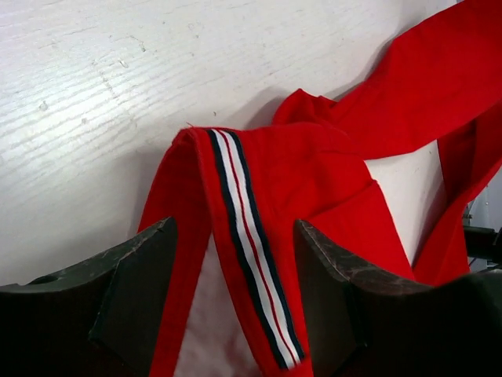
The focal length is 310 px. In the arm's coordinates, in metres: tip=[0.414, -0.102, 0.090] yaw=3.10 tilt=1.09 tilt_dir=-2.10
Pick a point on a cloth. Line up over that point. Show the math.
Cloth: at (234, 188)
Going straight down, the gripper lands at: (234, 226)
Offset right in the picture ≈ 0.001 m
Offset up in the picture ≈ 0.018 m
Picture right, in the arm's axes = (cos(yaw), sin(yaw)) = (cos(3.10), sin(3.10)) = (-0.999, 0.042)
Picture up, in the arm's axes = (-sin(yaw), cos(yaw)) = (-0.042, -0.999)
Move = offset right × picture right + offset up × picture up = 0.001 × (-0.999, 0.042) + 0.018 × (-0.042, -0.999) = (-0.002, -0.018) m
New position = tip + move = (0.414, -0.102) + (-0.002, -0.018) = (0.412, -0.120) m
Distance to move = √((-0.002)² + (-0.018)²) = 0.018 m
Lined up to begin with (within 0.02 m)? 0.018 < 0.02, so yes
